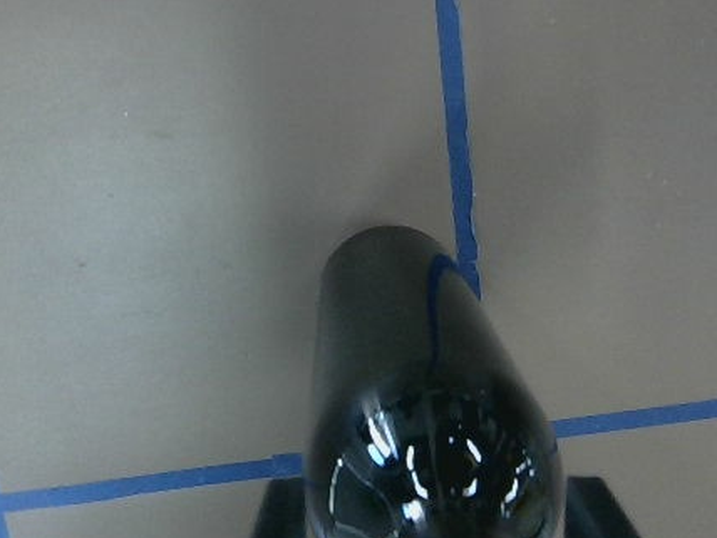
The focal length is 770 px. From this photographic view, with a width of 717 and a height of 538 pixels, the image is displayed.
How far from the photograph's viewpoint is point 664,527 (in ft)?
1.311

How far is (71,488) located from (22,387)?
0.056m

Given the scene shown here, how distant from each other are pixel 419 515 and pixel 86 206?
238 millimetres

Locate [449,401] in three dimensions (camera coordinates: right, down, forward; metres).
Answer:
(0.021, 0.031, 0.181)

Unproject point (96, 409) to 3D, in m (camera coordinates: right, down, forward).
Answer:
(-0.124, 0.066, 0.372)

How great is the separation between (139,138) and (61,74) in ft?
0.135

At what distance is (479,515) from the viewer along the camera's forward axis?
16.1cm

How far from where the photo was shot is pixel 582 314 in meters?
0.366

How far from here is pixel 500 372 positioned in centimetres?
19.7

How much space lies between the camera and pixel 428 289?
25.4cm

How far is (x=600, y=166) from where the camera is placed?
1.137 ft

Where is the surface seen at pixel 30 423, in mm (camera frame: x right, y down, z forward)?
(-155, 73, 372)

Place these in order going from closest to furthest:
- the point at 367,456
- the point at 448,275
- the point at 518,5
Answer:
1. the point at 367,456
2. the point at 448,275
3. the point at 518,5

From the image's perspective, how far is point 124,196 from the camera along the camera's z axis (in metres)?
0.344

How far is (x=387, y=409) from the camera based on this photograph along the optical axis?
7.16 inches

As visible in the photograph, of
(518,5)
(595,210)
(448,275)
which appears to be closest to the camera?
(448,275)

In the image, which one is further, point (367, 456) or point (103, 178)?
point (103, 178)

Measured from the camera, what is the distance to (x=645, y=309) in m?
0.366

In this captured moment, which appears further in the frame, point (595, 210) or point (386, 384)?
point (595, 210)

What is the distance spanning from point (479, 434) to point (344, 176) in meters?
0.189

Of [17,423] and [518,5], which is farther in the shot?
[17,423]

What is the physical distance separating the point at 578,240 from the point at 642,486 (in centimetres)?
13.5

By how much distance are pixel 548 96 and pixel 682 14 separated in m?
0.067
